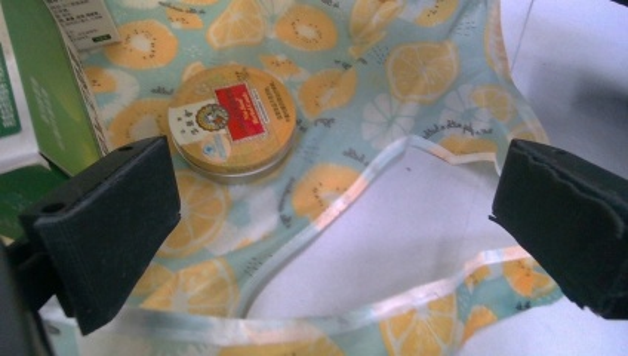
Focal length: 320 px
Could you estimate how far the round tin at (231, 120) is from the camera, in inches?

6.8 inches

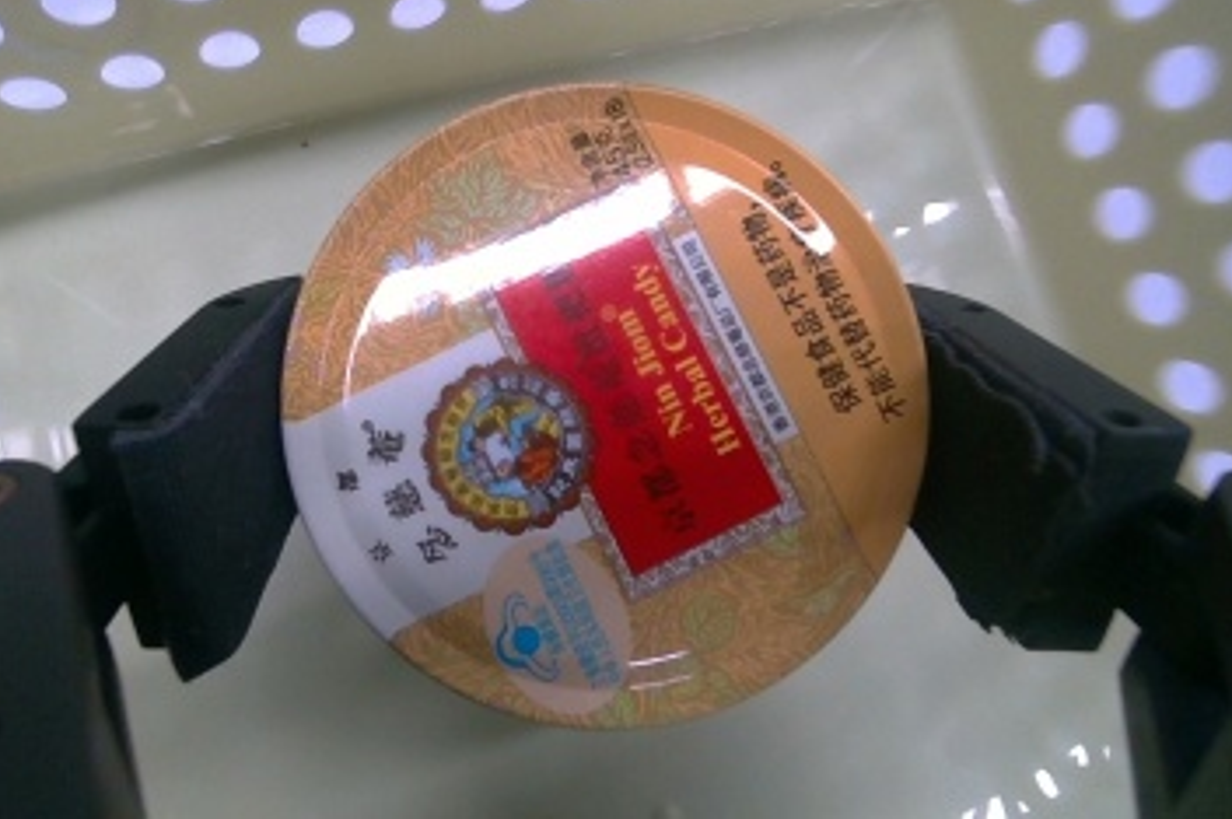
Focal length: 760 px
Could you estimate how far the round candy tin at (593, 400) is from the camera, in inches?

3.2 inches

